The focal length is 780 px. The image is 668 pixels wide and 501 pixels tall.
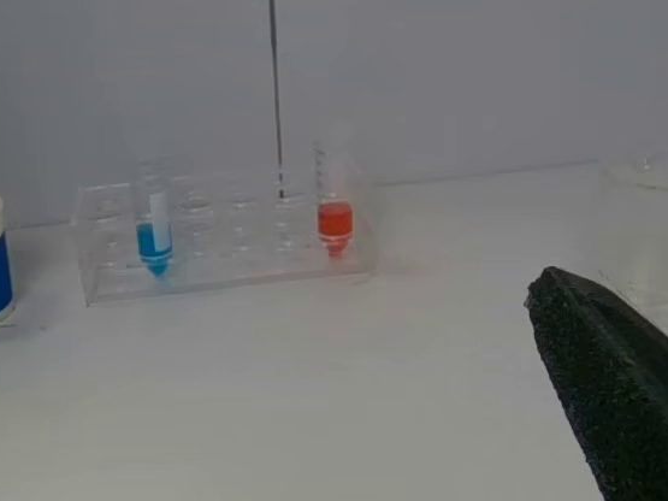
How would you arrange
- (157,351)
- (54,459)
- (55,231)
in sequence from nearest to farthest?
(54,459)
(157,351)
(55,231)

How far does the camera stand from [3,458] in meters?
0.45

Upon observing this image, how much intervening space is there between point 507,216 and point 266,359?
29.3 cm

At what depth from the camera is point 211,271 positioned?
0.65 meters

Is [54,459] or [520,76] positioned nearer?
[54,459]

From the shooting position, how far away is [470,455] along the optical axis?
0.46 m

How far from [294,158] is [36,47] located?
0.27 meters

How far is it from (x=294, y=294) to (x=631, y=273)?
0.23 m

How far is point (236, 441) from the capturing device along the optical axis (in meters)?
0.47

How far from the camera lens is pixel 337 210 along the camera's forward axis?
65.0 centimetres

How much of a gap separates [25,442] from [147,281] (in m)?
0.20

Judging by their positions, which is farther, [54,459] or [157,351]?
[157,351]

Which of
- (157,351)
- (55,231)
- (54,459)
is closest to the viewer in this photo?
(54,459)

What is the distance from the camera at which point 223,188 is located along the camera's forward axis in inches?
30.23

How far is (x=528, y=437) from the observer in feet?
1.55

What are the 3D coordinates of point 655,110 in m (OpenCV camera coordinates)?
(0.299, -0.132, 0.837)

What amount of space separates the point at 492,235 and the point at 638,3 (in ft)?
0.84

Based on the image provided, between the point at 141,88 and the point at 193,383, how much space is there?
1.094 feet

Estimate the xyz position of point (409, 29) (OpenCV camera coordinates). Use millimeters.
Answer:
(64, -199, 751)

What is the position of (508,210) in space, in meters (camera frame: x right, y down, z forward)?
(0.150, -0.034, 0.748)

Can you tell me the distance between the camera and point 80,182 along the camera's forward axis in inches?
30.02

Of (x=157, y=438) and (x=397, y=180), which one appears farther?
(x=397, y=180)

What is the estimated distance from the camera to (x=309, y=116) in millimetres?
774
